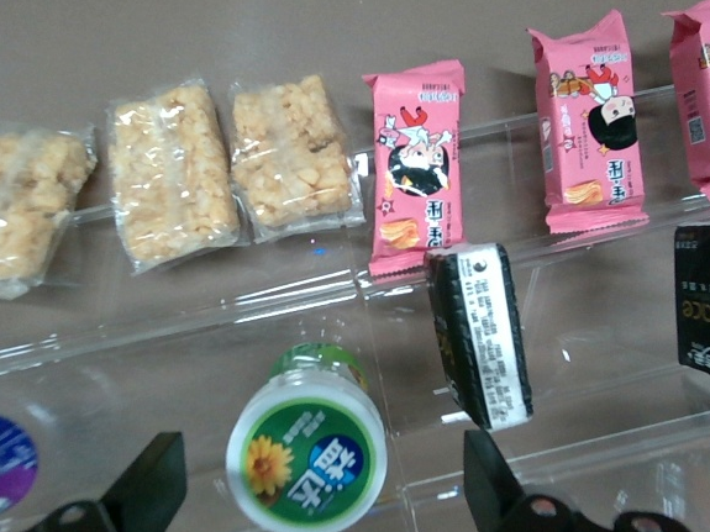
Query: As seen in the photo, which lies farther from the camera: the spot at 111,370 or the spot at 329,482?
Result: the spot at 111,370
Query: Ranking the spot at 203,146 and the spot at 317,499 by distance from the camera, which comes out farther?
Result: the spot at 203,146
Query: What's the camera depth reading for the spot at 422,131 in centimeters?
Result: ~26.3 centimetres
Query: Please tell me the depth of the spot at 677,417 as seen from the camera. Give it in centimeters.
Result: ~33.5 centimetres
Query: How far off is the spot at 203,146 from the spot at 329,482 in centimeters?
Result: ~20.7 centimetres
